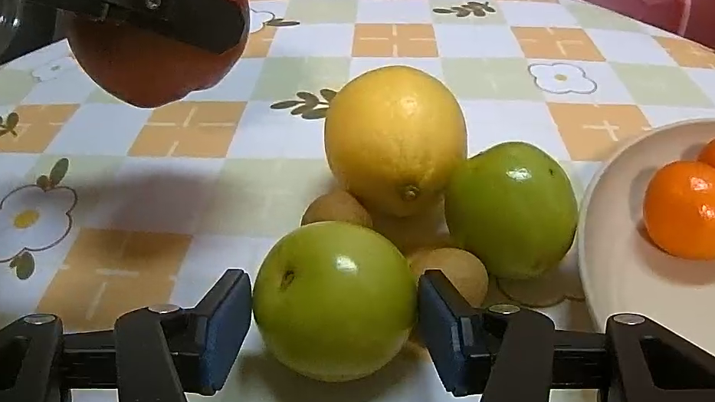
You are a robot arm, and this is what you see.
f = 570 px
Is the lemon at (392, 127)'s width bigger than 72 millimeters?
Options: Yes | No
No
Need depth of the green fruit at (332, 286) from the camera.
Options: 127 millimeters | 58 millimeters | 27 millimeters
127 millimeters
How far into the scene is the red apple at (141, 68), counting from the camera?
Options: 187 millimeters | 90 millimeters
187 millimeters
